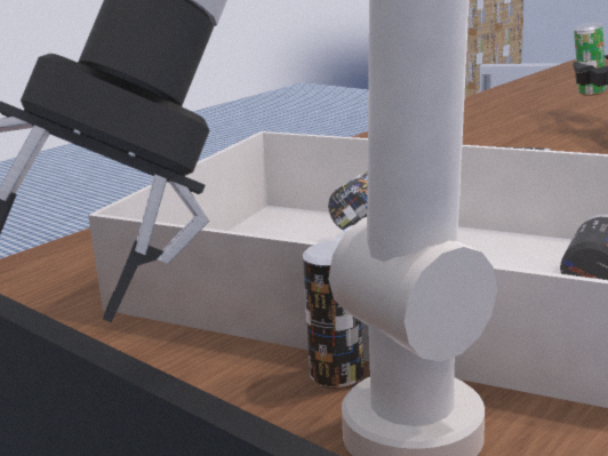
Quick one: the can near [590, 53] nearer the lens than the surface at [525, 239]? Reply YES or NO.
NO

Give me the depth of the surface at [114, 38]. Answer in centimeters. Answer in a sentence.
It's roughly 49.0 cm from the lens.

How much more distant from the viewpoint is the surface at [69, 312] than the surface at [572, 400]? Answer in centimeters. Tell me briefly.
23.8 cm behind.

Estimate the distance between the camera and the surface at [385, 448]. Answer in centimeters. Tell me briefly.
Somewhere near 66.3 cm.

Estimate the camera's range to the surface at [302, 236]. Answer in centimeters. Tell me briefly.
118.7 cm, roughly.

